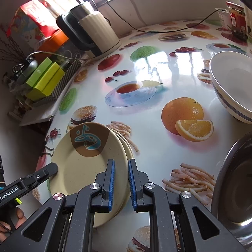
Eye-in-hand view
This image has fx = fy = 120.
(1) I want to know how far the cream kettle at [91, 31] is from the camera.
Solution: 29.3 centimetres.
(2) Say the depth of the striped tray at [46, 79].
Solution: 38.2 centimetres.
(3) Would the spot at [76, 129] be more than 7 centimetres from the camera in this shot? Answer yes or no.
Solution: Yes.
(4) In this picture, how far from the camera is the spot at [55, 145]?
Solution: 26.6 centimetres.
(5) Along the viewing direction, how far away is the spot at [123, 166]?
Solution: 11.6 centimetres.
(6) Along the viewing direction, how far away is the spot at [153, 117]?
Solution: 17.9 centimetres.
